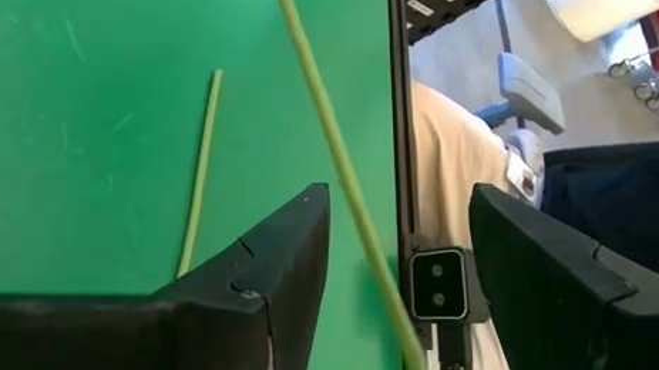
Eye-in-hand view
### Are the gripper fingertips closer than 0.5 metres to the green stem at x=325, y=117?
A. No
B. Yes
B

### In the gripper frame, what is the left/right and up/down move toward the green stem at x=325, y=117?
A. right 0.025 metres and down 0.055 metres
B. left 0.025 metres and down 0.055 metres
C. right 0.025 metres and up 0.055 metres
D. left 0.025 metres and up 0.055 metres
B

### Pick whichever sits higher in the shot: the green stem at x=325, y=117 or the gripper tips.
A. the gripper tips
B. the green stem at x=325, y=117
B

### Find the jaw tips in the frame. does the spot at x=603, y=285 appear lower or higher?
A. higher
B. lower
B

